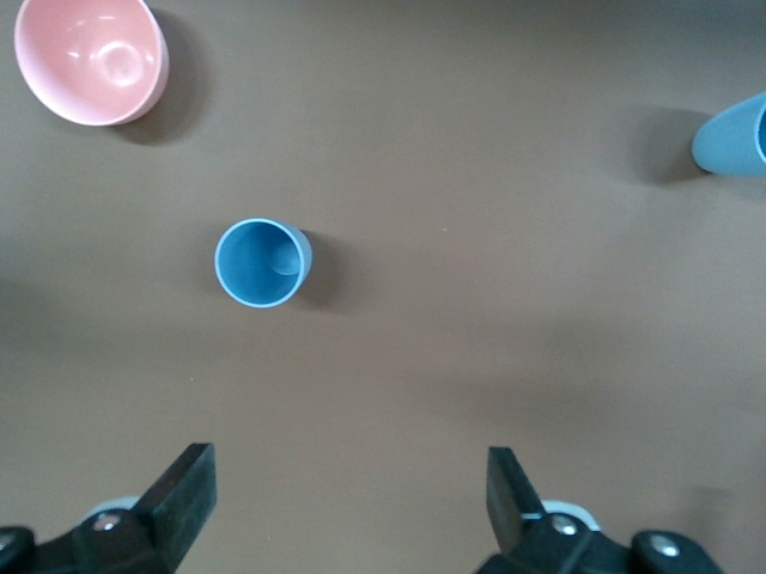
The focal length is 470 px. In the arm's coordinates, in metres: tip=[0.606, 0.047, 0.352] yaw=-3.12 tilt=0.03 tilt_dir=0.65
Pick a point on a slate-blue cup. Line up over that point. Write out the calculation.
Slate-blue cup: pixel (263, 262)
Spot straight below the gripper: (382, 299)
Gap right in the picture: about -0.126 m
Gap up in the picture: about 0.044 m
Picture right, in the arm's axes = (cos(yaw), sin(yaw)) = (cos(-3.12), sin(-3.12)) = (-1.000, -0.022)
Picture up, in the arm's axes = (-sin(yaw), cos(yaw)) = (0.022, -1.000)
Move = gap right * picture right + gap up * picture up = -0.126 * (-1.000, -0.022) + 0.044 * (0.022, -1.000) = (0.127, -0.041) m
Goal = tip + move = (0.606, 0.047) + (0.127, -0.041) = (0.733, 0.006) m
Length of the move = sqrt(0.127^2 + (-0.041)^2) = 0.133 m
Lined up to begin with (within 0.02 m)? 0.133 >= 0.02, so no
